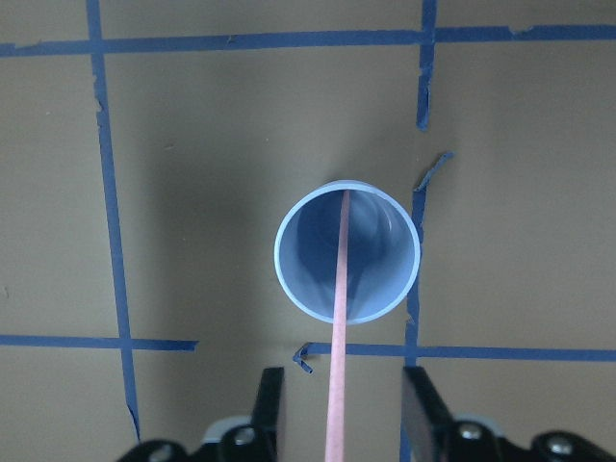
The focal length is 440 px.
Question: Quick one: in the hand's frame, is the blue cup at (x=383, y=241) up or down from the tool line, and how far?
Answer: Up 1.4 inches.

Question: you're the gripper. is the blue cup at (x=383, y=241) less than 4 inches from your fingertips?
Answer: No.

